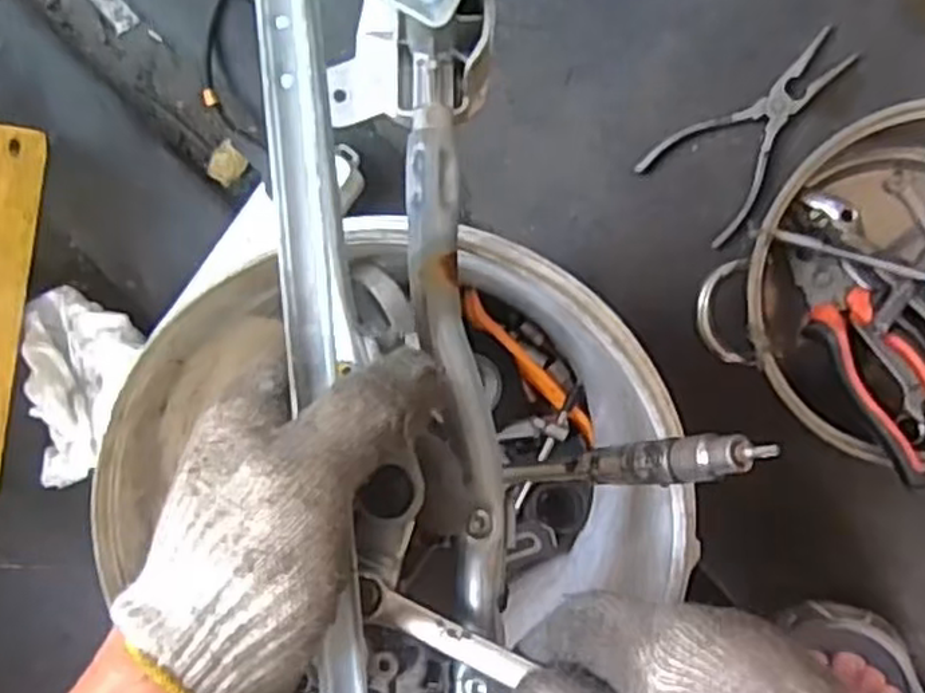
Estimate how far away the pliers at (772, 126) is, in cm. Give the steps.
Edges: (634, 173), (859, 57)
True span across the view ≈ 16.7 cm
Span in pixels = √((859 − 634)² + (173 − 57)²) = 253 px
Focal length ≈ 880 px
Depth = focal length × true span ÷ span in pixels = 880 × 16.7 ÷ 253 = 58.1 cm
